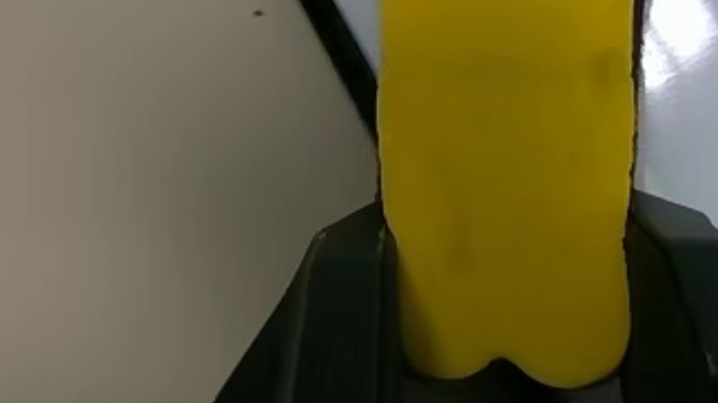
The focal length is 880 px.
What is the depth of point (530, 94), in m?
0.086
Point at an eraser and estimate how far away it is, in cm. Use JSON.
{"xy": [506, 133], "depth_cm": 8.6}
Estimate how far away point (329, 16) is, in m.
0.119
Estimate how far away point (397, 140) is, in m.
0.088
